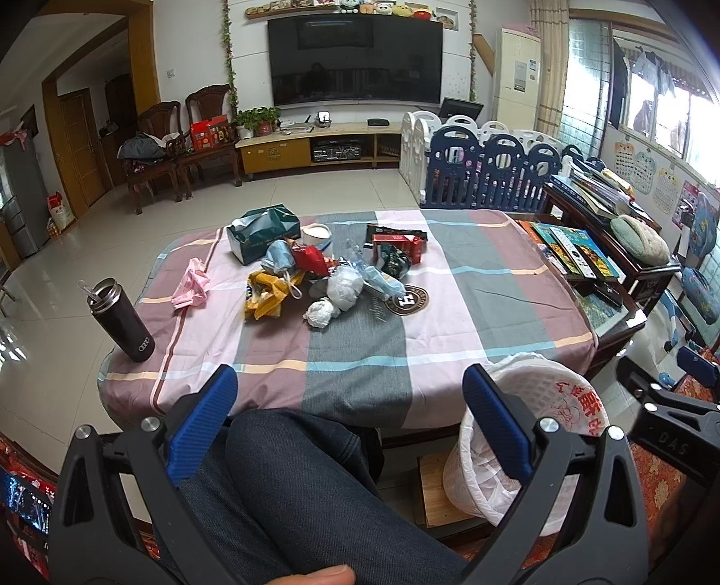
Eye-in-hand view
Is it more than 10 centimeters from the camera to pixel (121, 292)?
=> Yes
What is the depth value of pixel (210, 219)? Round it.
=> 185 centimeters
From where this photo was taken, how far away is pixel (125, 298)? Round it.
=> 35 centimeters
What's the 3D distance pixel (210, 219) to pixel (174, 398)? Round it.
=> 183 centimeters
